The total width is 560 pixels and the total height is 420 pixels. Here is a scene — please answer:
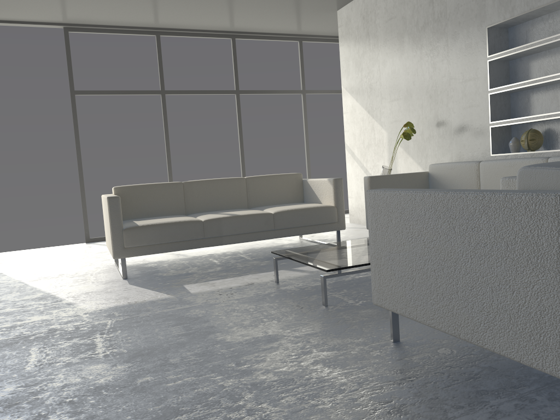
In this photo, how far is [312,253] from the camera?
9.36ft

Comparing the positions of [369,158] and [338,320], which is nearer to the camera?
[338,320]

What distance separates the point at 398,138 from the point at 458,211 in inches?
142

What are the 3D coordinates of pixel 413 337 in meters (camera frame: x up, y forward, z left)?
(-0.50, 1.91, -0.53)

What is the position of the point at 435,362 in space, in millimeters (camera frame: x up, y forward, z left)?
(-521, 1653, -530)

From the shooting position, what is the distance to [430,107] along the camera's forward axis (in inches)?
172

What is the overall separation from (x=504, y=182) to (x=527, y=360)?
3.32 feet

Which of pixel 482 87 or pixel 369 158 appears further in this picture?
pixel 369 158

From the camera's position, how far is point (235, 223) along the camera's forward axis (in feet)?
12.2

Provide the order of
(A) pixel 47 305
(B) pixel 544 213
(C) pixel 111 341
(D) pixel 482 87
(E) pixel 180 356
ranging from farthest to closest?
1. (D) pixel 482 87
2. (A) pixel 47 305
3. (C) pixel 111 341
4. (E) pixel 180 356
5. (B) pixel 544 213

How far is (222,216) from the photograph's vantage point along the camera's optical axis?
12.1ft

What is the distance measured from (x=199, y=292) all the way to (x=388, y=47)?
3.29 m

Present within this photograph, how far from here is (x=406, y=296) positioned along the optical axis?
1646 mm

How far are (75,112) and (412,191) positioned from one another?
4992mm

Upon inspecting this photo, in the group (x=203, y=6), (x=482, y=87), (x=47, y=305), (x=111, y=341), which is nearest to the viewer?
(x=111, y=341)

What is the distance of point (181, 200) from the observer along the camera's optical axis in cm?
415

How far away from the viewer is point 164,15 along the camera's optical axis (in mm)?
5394

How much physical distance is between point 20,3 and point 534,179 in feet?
16.9

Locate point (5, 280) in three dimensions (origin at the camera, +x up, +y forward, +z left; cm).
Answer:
(-54, 372, 211)

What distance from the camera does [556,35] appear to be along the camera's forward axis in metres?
3.20

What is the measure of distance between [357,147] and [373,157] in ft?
1.13

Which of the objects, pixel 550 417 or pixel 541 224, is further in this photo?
pixel 550 417

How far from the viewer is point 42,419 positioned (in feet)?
4.75
